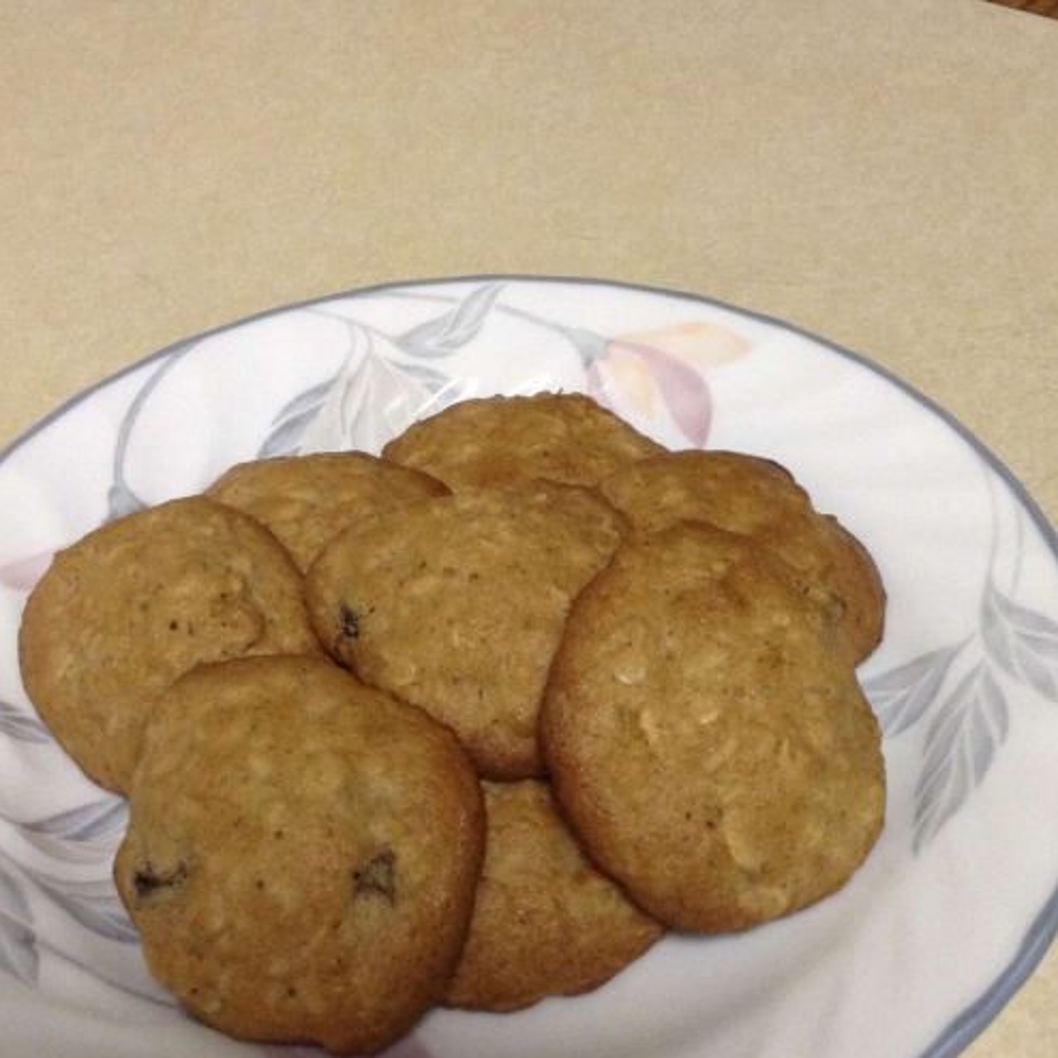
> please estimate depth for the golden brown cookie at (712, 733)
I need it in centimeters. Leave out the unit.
29.5
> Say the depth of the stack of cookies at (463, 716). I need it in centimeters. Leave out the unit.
30.5
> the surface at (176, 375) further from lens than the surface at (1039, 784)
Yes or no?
Yes.
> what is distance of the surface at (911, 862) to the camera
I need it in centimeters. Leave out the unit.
29.4
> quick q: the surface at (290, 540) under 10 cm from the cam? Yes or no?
No.
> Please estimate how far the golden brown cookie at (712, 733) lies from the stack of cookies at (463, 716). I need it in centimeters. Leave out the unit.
4.6
